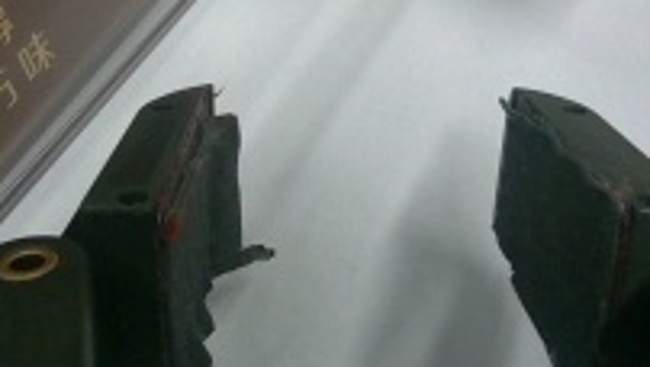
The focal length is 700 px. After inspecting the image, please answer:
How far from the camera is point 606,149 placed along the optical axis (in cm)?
7.9

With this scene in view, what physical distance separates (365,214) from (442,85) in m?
0.03

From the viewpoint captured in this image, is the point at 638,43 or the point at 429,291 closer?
the point at 429,291

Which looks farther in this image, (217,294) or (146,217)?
(217,294)

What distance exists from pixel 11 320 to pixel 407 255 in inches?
2.81

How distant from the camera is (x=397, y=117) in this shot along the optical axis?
13.1cm

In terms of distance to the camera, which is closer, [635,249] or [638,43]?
[635,249]

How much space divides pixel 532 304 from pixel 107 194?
5.2 centimetres

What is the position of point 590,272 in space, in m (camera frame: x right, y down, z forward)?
(0.027, 0.009, 0.074)

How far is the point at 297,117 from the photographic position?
13.0 cm

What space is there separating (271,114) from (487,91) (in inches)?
1.63

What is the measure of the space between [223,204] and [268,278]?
26mm

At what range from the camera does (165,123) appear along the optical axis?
84mm

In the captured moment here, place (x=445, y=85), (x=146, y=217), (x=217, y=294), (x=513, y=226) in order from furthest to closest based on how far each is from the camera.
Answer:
(x=445, y=85) > (x=217, y=294) > (x=513, y=226) > (x=146, y=217)

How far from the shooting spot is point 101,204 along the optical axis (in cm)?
6.9

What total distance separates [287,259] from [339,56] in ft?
0.14

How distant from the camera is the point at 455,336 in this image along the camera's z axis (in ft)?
0.37

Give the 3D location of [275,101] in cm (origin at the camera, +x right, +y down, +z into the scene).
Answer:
(-1.0, -1.6, 13.2)

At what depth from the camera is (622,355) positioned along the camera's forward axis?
7.4 cm

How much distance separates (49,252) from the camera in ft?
0.22

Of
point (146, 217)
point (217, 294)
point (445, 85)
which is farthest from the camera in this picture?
point (445, 85)

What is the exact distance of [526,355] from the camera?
11.1 centimetres

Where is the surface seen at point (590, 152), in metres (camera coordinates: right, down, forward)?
(0.029, -0.003, 0.077)
